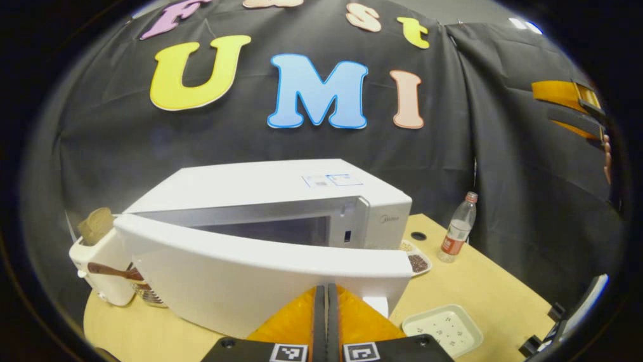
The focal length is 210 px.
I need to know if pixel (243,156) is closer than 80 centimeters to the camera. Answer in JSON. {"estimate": true}
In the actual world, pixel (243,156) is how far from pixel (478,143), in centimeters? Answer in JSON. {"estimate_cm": 97.3}
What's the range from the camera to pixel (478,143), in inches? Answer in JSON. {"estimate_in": 28.1}
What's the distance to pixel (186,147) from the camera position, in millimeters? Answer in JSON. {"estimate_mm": 507}
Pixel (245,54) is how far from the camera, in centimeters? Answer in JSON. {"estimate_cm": 51.7}
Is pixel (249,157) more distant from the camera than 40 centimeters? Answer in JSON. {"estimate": true}
